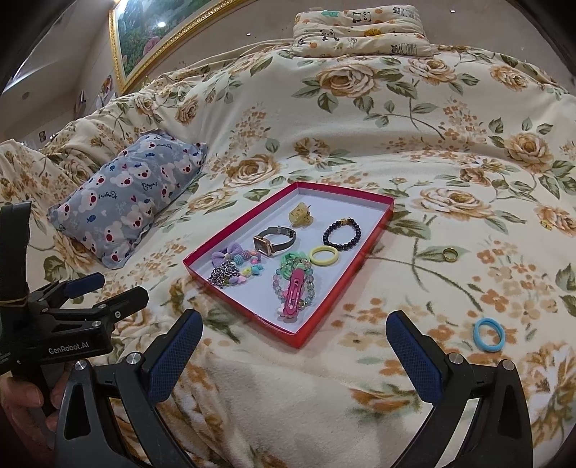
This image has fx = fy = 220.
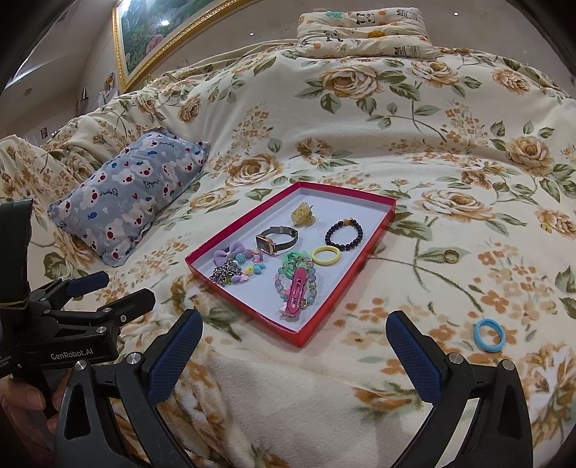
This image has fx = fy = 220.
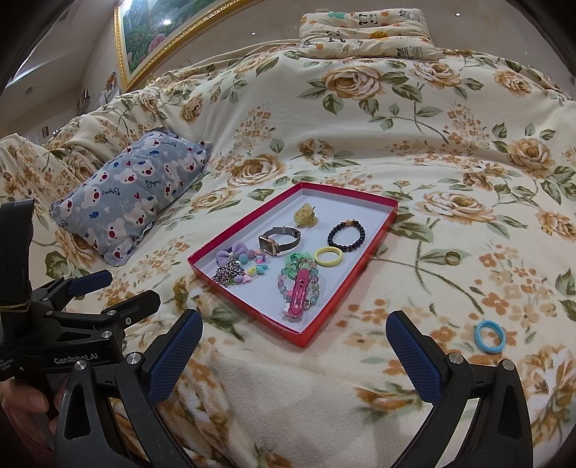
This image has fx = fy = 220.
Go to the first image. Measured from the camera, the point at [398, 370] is 14.8 cm away.
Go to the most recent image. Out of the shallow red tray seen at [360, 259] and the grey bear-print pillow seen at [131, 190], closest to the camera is the shallow red tray.
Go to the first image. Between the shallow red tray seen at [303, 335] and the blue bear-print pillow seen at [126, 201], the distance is 60.5 cm.
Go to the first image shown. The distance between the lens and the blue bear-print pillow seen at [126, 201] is 49.0 cm.
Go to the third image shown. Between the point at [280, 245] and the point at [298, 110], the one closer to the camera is the point at [280, 245].
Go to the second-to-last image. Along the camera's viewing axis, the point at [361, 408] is 11.6 cm out.
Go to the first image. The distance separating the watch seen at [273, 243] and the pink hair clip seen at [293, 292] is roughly 12.1 cm.
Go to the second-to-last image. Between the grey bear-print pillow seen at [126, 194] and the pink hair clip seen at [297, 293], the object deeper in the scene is the grey bear-print pillow.
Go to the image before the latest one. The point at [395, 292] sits 22.1 cm from the camera.
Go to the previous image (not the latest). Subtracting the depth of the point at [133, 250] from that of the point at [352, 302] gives -27.2 cm.
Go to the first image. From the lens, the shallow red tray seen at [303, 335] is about 19.2 cm away.
